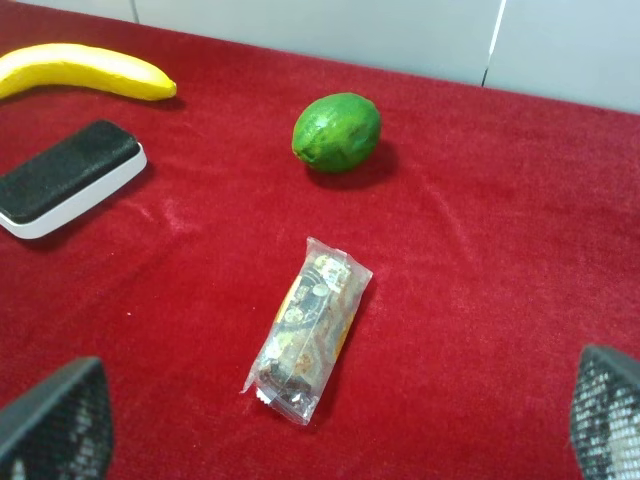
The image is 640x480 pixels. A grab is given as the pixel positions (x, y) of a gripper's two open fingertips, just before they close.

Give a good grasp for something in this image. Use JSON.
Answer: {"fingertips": [[288, 147], [383, 128]]}

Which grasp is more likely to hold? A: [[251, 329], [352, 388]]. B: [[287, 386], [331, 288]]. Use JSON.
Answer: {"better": "A", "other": "too_narrow"}

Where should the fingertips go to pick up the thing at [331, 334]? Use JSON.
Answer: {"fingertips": [[253, 318], [370, 351]]}

